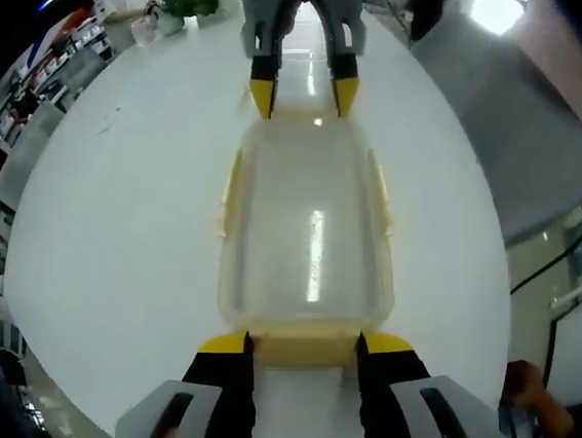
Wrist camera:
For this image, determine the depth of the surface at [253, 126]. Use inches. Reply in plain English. That's 8.4 inches.
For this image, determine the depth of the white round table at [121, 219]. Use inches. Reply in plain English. That's 7.1 inches.
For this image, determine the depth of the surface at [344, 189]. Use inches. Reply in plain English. That's 6.9 inches.
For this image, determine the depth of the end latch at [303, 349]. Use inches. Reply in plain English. That's 4.1 inches.
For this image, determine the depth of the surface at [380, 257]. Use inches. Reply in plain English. That's 5.8 inches.
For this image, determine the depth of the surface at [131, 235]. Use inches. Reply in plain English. That's 6.8 inches.
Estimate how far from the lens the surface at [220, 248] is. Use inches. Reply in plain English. The surface at [220, 248] sits about 6.4 inches away.
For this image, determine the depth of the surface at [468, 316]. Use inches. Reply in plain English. About 5.0 inches.
